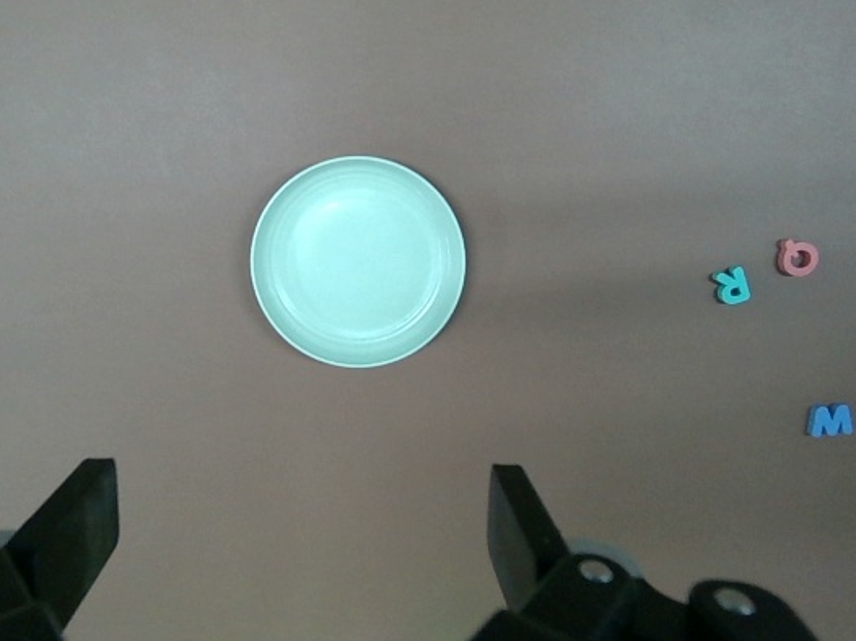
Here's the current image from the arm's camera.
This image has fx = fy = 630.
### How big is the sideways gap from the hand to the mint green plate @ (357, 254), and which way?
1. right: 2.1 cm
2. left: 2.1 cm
1.

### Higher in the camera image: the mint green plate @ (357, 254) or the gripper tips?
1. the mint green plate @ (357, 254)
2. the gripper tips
1.

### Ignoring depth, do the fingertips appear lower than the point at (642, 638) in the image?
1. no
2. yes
1.

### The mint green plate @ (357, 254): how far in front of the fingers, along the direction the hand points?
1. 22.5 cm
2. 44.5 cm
2.

